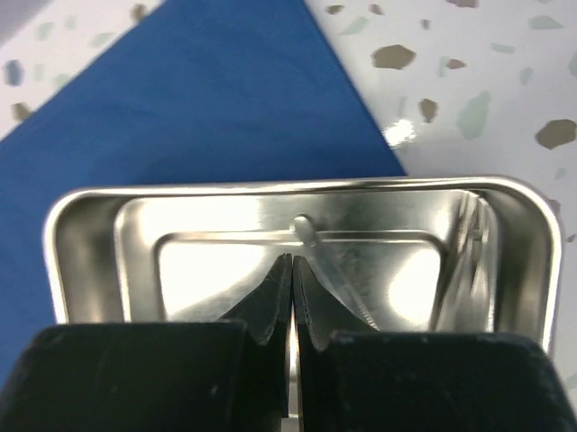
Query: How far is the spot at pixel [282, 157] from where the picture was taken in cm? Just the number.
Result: 19.8
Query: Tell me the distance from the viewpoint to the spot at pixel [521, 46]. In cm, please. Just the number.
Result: 17.5
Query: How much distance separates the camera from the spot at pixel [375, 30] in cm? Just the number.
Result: 18.4
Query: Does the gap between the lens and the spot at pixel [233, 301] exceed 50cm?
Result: no
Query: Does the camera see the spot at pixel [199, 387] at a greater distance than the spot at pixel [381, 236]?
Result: no
